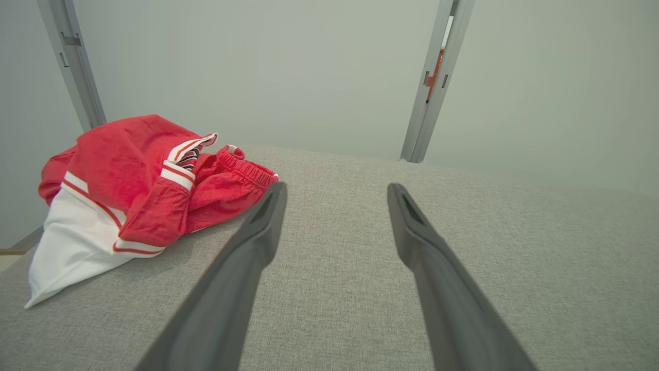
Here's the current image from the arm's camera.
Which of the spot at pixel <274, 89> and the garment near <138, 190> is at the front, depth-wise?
the garment near <138, 190>
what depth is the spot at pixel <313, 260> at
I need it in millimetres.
248 millimetres
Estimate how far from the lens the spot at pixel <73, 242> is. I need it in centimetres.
21.1 centimetres
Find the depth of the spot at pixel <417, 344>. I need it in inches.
7.6 inches
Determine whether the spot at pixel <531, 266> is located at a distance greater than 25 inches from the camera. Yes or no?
no
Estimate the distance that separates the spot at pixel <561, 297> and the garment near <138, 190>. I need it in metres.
0.417 metres
